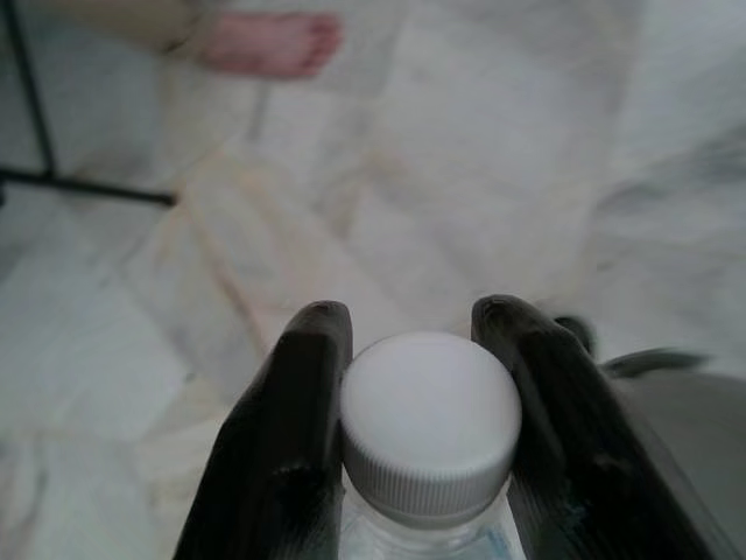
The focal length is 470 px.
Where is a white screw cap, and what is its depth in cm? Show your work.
Position in the image: (429, 413)
Opposite edges: (431, 333), (431, 530)
Apparent size = 530 - 333 = 197 px
True size ≈ 3.0 cm
Depth = focal length × true size / apparent size = 470 × 3.0 / 197 = 7.2 cm
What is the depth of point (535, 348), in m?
0.073
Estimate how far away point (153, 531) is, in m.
0.810
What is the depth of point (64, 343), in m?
0.856
